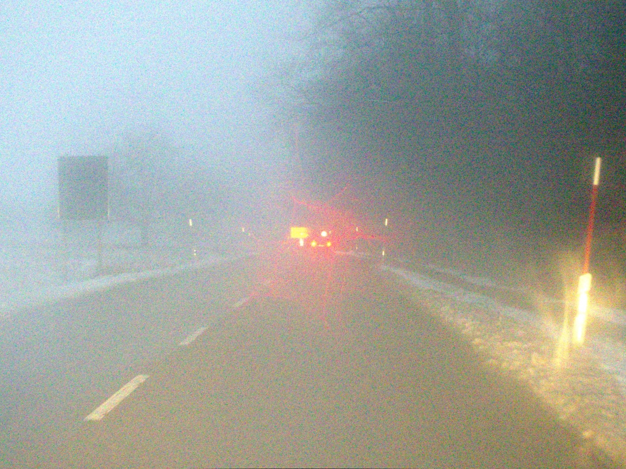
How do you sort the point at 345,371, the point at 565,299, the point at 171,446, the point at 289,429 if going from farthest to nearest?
the point at 565,299 > the point at 345,371 > the point at 289,429 > the point at 171,446

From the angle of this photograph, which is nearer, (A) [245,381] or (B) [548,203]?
(A) [245,381]

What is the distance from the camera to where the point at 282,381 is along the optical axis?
12.7 metres

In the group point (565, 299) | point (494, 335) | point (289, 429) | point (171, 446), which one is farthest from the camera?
point (494, 335)

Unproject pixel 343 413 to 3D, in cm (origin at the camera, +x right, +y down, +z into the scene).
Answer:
(25, 143, 1079)

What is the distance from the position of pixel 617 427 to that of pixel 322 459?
228 cm

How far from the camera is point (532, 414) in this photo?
10.7 metres

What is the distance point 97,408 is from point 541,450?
11.7ft

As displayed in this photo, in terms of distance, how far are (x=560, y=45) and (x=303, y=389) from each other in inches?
616

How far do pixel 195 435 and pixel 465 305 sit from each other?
51.2 feet

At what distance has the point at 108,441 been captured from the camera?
9284 millimetres

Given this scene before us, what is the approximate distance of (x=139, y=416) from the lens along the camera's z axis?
10695mm

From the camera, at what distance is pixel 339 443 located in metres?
9.31

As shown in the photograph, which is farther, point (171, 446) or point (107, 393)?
point (107, 393)

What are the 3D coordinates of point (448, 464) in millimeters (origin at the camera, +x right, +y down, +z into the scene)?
(865, 1451, 8540)

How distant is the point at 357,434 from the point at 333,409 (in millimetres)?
1393

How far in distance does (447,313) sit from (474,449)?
49.4 feet

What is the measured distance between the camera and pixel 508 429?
9.88 metres

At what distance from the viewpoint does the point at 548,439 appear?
9555mm

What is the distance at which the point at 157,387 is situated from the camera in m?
12.1

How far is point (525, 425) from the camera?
33.4 feet

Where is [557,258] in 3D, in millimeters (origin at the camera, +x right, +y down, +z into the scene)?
(2734, 270, 15006)

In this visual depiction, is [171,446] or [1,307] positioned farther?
[1,307]
